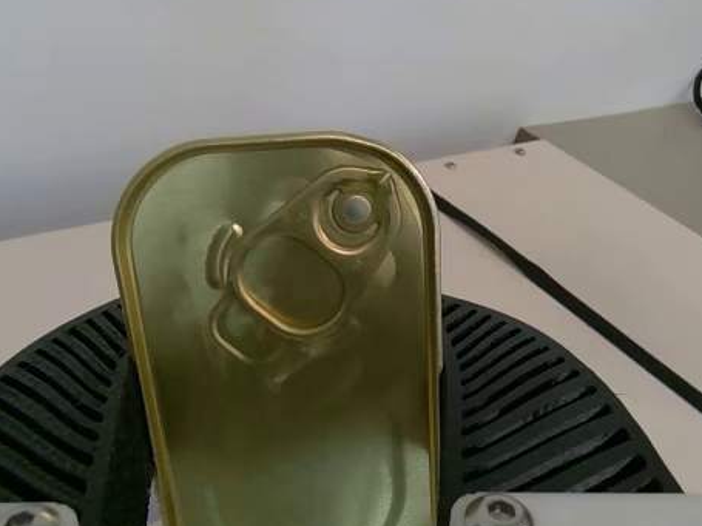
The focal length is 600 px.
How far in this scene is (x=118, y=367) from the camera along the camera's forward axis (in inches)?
3.95

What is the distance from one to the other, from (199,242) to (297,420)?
0.113 feet

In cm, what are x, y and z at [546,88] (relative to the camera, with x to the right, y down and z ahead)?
(26.2, -23.3, 81.7)

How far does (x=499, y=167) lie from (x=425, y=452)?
0.63 meters

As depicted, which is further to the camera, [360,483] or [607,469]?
[360,483]

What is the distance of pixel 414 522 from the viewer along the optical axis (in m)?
0.10

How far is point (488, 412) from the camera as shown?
91 millimetres

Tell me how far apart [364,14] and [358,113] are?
10.1 centimetres

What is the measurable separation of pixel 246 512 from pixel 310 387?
0.086 ft

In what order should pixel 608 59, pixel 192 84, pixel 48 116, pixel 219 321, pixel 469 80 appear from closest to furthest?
pixel 219 321
pixel 48 116
pixel 192 84
pixel 469 80
pixel 608 59

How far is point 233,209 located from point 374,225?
23 millimetres

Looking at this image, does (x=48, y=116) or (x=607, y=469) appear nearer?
(x=607, y=469)

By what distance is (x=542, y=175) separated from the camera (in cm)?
71.6

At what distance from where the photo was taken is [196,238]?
0.320 feet

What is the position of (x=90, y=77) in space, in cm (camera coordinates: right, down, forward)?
(-18.9, -13.4, 43.8)

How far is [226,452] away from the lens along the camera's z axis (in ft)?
0.34

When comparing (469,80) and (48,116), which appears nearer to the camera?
(48,116)

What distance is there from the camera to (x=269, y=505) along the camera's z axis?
10.5cm

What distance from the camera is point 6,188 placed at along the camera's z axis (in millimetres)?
443

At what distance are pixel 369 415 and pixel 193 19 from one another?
0.43 metres

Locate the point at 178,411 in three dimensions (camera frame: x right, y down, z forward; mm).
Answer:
(-30, 25, 102)

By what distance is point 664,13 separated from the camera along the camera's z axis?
89.2 cm

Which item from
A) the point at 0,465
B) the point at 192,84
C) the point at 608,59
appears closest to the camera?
the point at 0,465
